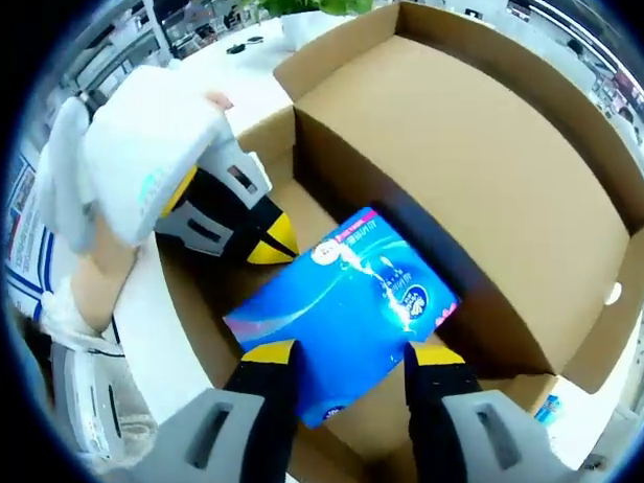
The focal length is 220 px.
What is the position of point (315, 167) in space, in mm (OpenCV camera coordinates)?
(-8, -72, 208)

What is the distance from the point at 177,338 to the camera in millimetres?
172

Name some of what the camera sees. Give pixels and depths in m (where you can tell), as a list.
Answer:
- pack [342, 298]: 0.130 m
- white table [253, 63]
- green plant [305, 0]
- box lid [463, 167]: 0.107 m

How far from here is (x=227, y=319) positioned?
0.448ft

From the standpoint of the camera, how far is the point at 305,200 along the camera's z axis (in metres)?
0.23

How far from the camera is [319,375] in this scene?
0.12 metres

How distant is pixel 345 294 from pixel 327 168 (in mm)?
112

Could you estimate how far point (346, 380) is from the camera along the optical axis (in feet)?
0.37

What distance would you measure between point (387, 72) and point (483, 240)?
150 millimetres

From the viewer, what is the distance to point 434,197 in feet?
0.36

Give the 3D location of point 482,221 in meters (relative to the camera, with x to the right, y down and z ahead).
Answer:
(0.089, -0.012, 0.099)

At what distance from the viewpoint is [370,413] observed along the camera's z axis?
0.467 ft

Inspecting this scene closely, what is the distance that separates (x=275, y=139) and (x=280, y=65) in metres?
0.07

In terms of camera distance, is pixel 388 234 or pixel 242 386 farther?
pixel 388 234

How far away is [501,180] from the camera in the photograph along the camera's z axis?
9.6 centimetres

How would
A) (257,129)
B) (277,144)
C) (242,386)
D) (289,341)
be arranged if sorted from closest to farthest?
(242,386) < (289,341) < (257,129) < (277,144)

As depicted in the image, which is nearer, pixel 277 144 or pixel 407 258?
pixel 407 258

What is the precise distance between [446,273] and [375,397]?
0.395ft
